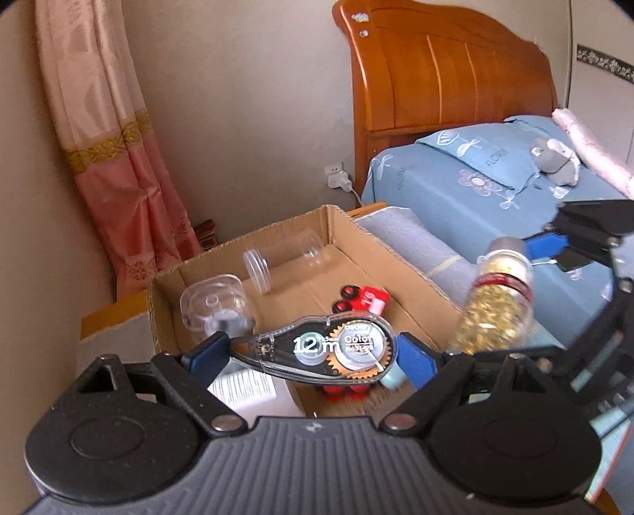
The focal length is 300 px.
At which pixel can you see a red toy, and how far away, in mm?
(363, 297), 289 mm

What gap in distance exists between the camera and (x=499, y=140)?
86.2cm

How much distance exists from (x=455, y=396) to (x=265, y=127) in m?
1.05

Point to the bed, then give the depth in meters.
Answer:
[476, 186], 0.769 meters

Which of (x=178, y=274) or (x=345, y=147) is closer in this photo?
(x=178, y=274)

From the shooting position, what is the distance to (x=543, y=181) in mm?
787

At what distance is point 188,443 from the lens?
0.05 metres

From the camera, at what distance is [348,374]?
0.13 m

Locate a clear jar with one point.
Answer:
(285, 258)

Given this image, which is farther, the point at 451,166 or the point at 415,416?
the point at 451,166

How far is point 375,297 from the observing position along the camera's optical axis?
28.9 cm

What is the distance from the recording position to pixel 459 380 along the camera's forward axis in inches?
2.99

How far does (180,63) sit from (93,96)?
418 millimetres

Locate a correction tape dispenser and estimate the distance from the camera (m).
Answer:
(317, 351), 0.132 m

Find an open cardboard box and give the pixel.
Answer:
[396,254]

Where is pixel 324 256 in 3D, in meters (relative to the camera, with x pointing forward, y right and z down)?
(0.398, 0.015, -0.013)

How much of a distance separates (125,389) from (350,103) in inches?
46.91

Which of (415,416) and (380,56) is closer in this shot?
(415,416)

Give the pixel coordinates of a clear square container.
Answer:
(212,305)

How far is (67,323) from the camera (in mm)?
376

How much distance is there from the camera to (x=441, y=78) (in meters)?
0.93

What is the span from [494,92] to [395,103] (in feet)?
2.25

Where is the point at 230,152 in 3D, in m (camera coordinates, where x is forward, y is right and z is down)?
(0.949, -0.287, -0.396)
